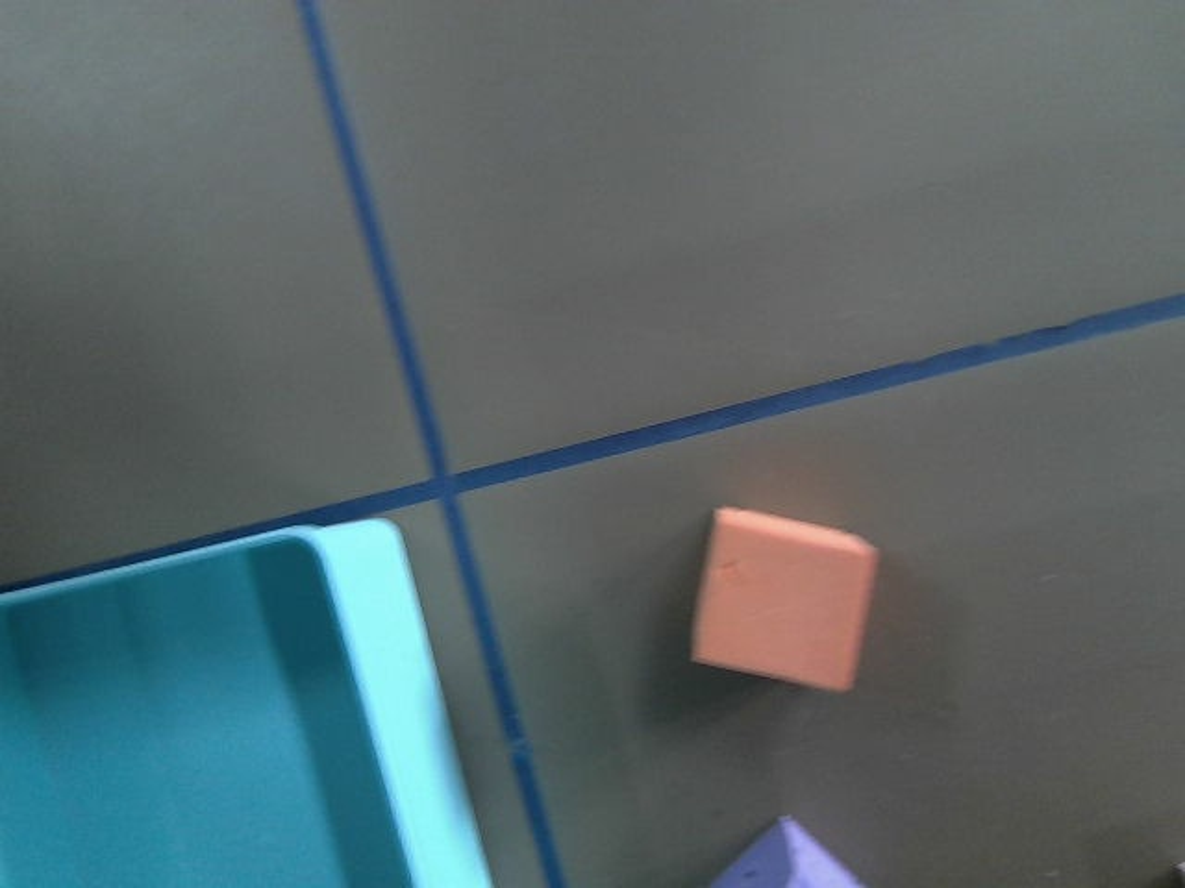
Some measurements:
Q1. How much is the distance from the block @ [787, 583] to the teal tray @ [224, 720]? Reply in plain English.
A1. Around 29.9 centimetres, point to point.

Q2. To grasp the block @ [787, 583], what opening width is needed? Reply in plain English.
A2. Maybe 6.9 centimetres.

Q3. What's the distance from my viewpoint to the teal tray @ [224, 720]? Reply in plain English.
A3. 44.8 centimetres from the camera.

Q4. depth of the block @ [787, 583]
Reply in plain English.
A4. That's 35.9 centimetres.

